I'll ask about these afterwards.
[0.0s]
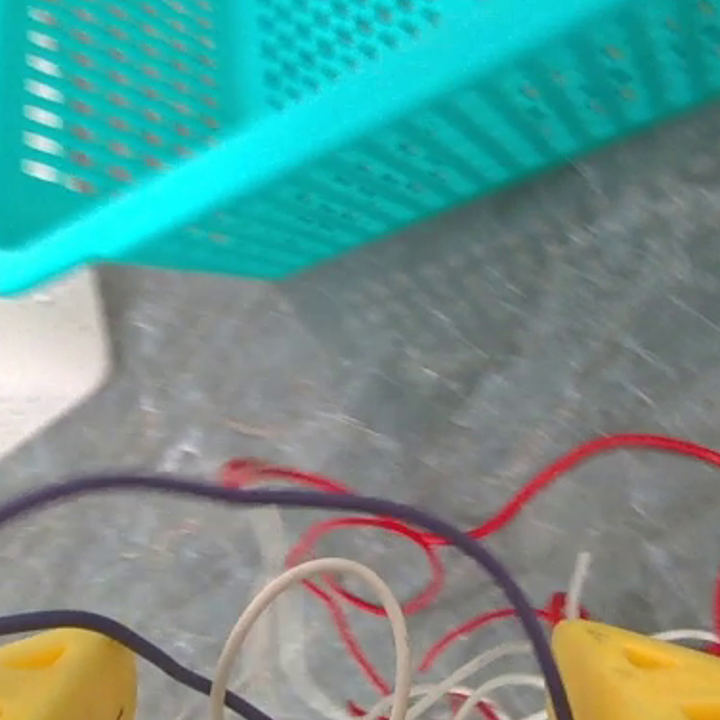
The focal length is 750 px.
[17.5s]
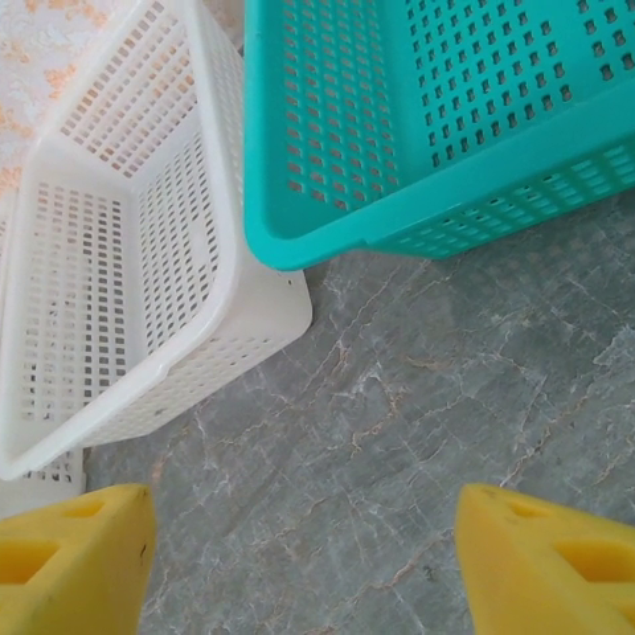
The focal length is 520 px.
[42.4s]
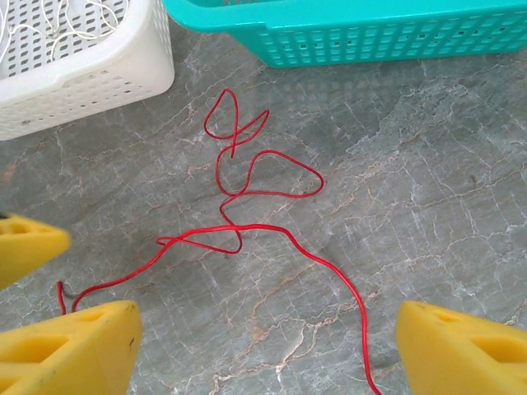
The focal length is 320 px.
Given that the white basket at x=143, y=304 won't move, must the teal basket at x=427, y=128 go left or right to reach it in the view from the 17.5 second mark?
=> Left
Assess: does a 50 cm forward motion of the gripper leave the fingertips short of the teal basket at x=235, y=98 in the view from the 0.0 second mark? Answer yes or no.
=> No
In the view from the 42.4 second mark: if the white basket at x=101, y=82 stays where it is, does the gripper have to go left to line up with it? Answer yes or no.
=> Yes
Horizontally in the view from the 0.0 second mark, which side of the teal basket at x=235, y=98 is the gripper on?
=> Right
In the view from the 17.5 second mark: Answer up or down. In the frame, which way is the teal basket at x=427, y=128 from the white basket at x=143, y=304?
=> Up
